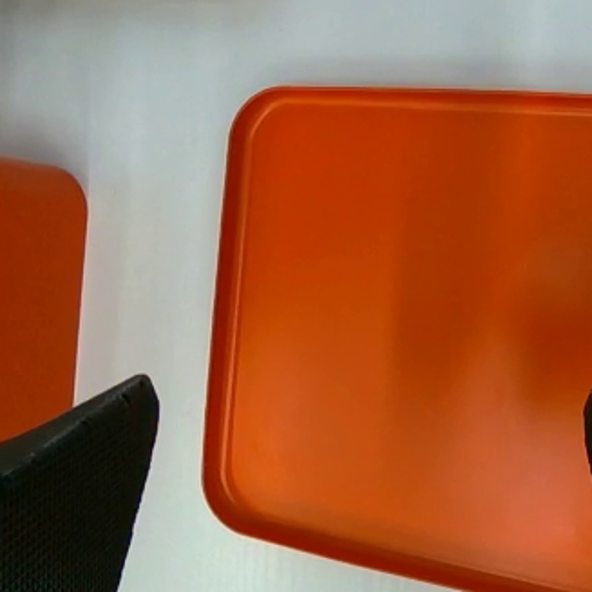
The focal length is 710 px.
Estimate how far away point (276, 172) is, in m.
0.294
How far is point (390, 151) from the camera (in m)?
0.278
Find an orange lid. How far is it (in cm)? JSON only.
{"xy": [460, 334], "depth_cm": 27.3}
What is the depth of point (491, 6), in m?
0.263
